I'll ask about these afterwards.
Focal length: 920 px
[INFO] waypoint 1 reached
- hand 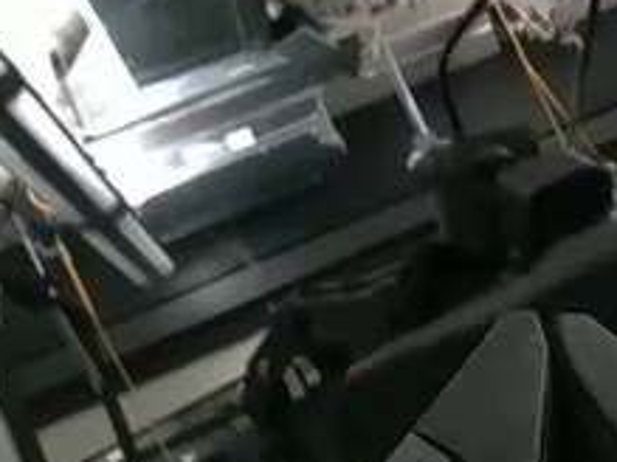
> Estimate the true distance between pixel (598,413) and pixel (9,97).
I'd say 2.9 metres.
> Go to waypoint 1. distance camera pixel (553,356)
It's about 0.1 metres away.
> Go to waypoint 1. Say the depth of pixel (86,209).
3.8 metres from the camera.
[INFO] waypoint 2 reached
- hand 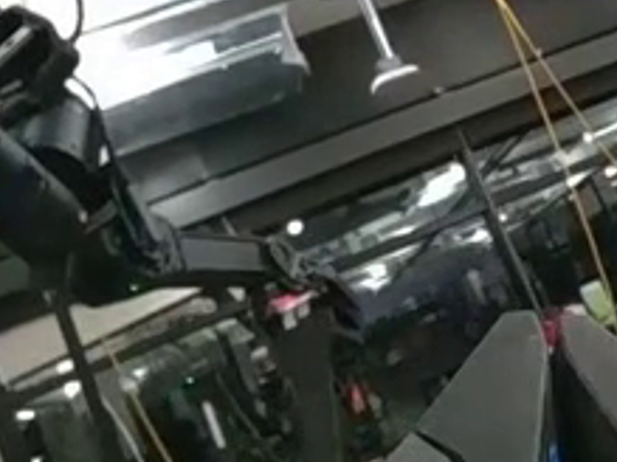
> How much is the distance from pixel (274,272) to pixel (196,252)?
They're about 0.1 metres apart.
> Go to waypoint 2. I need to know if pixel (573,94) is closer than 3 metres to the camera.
No.
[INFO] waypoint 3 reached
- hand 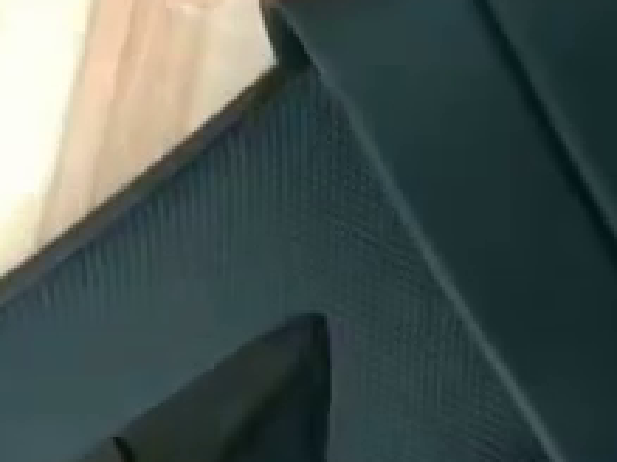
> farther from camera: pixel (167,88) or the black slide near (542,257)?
The more distant is pixel (167,88).
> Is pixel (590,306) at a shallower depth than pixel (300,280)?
Yes.
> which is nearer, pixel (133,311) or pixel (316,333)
Closer: pixel (316,333)
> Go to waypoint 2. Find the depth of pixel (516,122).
Roughly 5.3 metres from the viewpoint.
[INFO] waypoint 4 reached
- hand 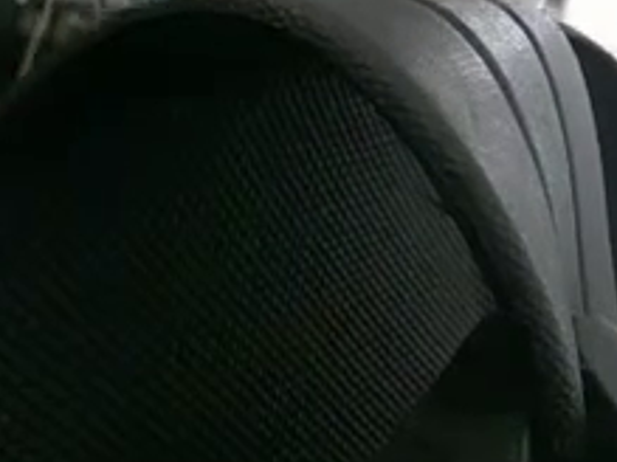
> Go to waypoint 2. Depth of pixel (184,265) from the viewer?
About 0.8 metres from the camera.
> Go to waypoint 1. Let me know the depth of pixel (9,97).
It's roughly 2.8 metres from the lens.
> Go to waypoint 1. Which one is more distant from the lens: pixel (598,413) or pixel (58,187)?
Pixel (58,187) lies farther out.
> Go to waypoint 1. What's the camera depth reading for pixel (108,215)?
It's about 4.0 metres away.
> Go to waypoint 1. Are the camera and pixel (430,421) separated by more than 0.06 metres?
Yes.
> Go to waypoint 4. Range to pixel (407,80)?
Close to 0.1 metres.
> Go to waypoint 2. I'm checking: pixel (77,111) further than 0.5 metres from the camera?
Yes.
